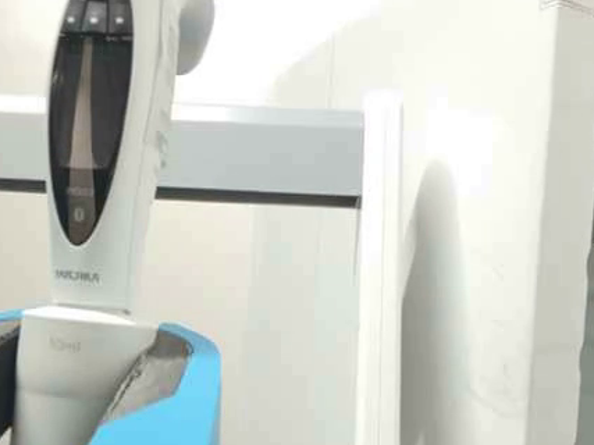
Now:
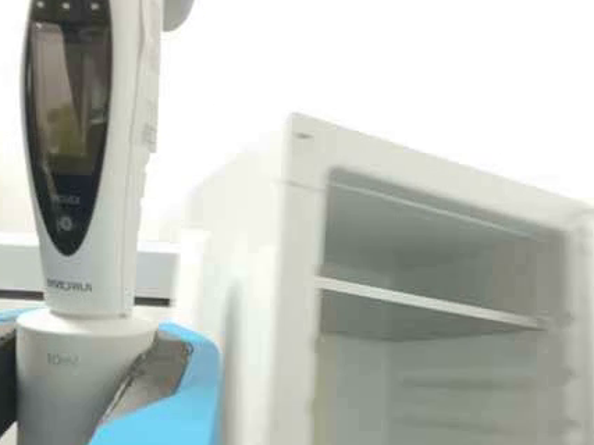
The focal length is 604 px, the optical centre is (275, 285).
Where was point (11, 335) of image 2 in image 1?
on the gripper
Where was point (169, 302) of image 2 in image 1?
[357, 202]
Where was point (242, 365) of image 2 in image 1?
[462, 292]
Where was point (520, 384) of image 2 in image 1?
out of view
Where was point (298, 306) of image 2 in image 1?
[570, 205]
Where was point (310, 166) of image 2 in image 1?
out of view
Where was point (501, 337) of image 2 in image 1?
out of view
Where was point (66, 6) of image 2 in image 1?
moved
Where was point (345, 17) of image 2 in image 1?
out of view
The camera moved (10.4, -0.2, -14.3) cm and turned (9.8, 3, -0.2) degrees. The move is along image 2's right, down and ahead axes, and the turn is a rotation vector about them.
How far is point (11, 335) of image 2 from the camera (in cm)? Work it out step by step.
Same point in image 1: it moves with the camera, so can't triangulate
Depth by eye ~ 12.0 cm
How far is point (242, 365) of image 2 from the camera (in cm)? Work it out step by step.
Same point in image 1: (462, 292)
Lens distortion: small
With the camera's turn undone = (462, 292) rotated by (-9.8, -3, 0.2) degrees = (430, 396)
Disparity in x = 430 - 242 = 188 px
Pixels from centre = 430 - 275 = 155 px
Depth = (focal length * move right - pixels from centre * move ahead) / disparity = (604 * 10.4 - 155 * (-14.3)) / 188 = (6281.6 - (-2216.5)) / 188 = 8498.1 / 188 = 45.2 cm
